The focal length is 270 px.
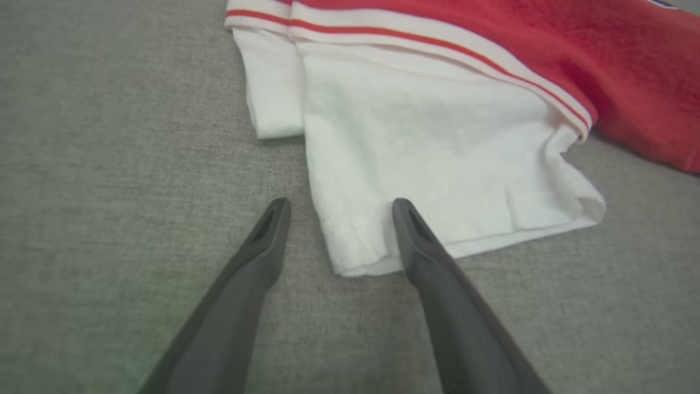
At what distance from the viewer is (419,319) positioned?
0.088m

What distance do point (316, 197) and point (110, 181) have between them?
0.235ft

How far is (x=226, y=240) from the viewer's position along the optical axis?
0.288 ft

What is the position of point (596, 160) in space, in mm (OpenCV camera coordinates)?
(132, -17, 138)

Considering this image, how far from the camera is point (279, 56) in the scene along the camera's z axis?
118 mm

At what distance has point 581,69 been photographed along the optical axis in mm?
125

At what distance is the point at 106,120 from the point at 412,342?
0.138 meters

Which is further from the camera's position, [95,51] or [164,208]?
[95,51]

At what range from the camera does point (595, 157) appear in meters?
0.138

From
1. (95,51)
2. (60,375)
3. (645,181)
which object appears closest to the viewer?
(60,375)

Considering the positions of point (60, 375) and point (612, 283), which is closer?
point (60, 375)

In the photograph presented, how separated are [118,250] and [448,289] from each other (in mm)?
99

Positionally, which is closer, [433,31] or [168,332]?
[168,332]

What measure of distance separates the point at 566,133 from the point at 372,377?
134 mm

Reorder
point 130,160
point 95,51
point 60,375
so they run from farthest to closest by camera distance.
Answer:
point 95,51, point 130,160, point 60,375

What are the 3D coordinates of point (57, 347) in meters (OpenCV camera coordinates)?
(-0.081, 0.043, 0.068)

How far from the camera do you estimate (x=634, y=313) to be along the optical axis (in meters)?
0.104

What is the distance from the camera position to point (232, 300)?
0.064 meters

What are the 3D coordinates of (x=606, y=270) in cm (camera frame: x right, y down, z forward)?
(11.0, 3.4, 10.9)

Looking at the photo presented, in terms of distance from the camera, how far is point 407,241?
0.084 meters

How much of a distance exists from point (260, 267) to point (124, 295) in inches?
1.69

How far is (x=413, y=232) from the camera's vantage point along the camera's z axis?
0.275ft

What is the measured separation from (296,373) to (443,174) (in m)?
0.089
